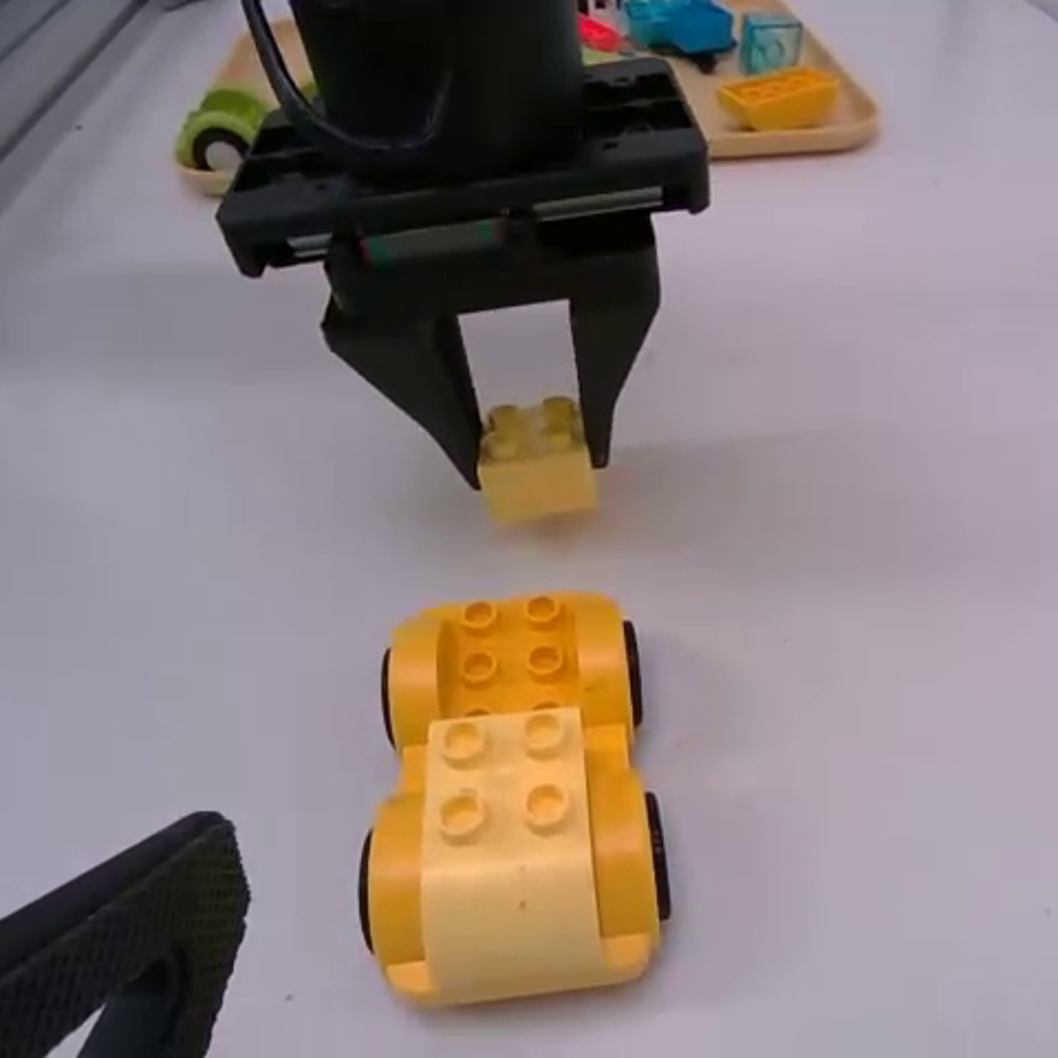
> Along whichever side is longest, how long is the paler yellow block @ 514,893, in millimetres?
92 mm
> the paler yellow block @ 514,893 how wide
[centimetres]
5.5 cm
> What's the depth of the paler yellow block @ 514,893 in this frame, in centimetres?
16.0 cm
